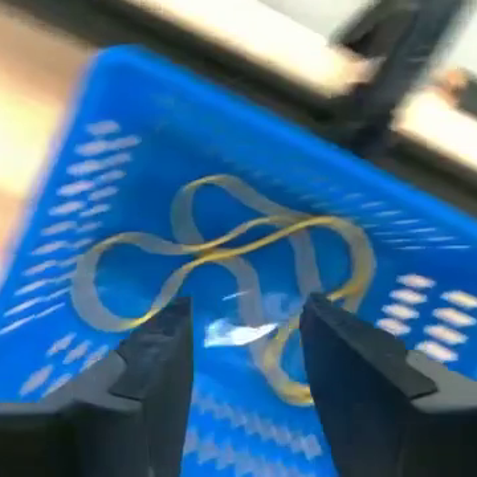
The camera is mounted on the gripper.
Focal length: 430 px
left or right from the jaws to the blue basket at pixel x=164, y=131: left
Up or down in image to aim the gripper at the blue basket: up
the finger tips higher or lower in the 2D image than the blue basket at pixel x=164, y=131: lower
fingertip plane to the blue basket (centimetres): 7.4
